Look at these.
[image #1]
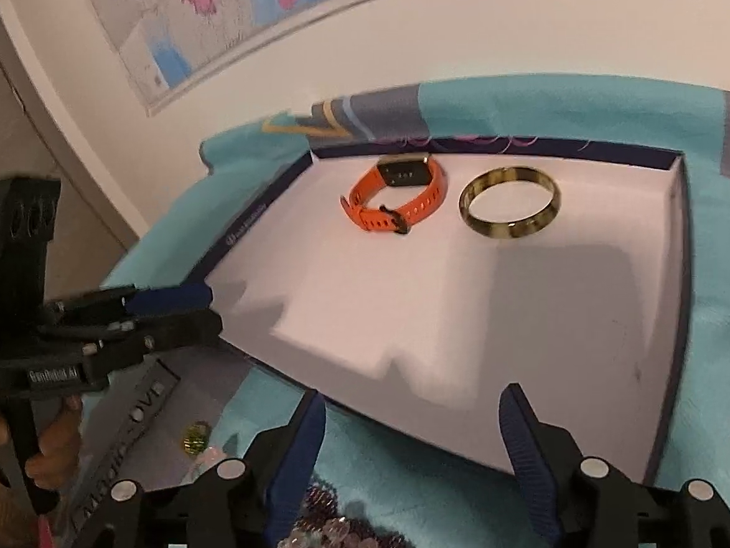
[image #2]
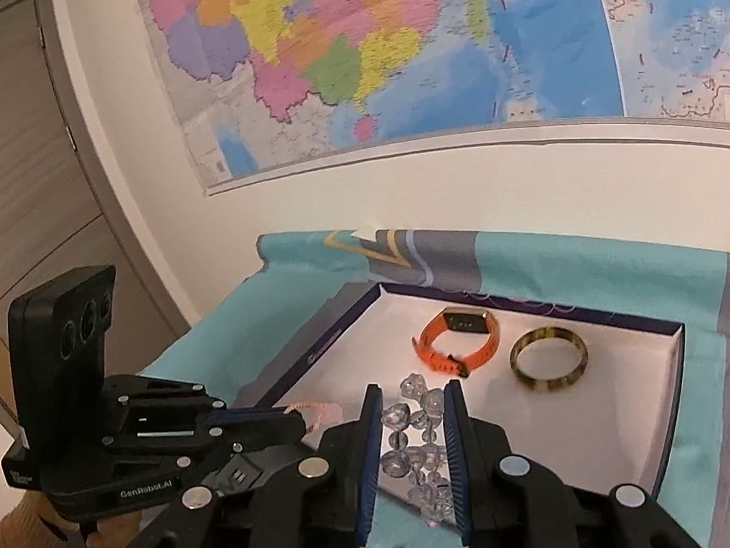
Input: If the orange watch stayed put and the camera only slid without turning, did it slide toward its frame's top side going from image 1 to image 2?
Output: yes
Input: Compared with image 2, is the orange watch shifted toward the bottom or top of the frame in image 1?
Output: top
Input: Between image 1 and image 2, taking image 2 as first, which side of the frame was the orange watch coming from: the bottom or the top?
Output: the bottom
